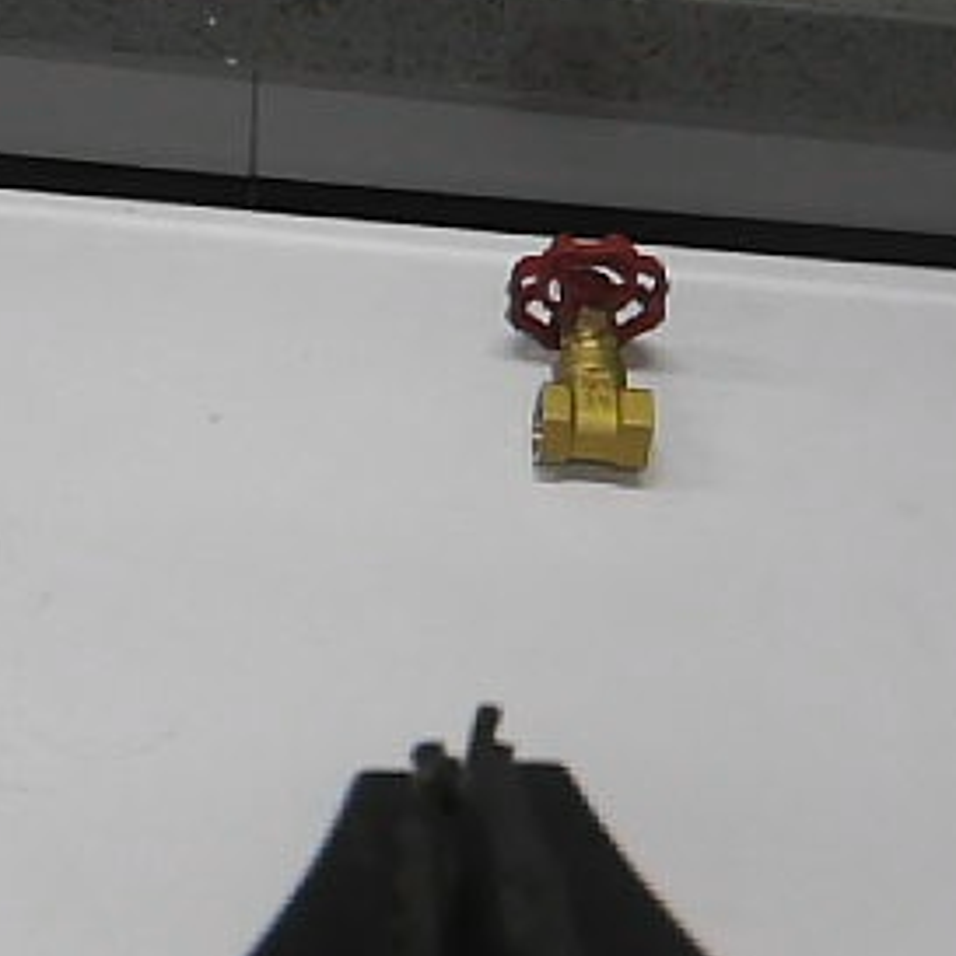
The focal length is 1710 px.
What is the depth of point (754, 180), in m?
0.606
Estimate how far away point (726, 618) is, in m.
0.483
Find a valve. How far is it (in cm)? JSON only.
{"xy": [593, 292], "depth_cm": 54.3}
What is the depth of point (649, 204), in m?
0.615
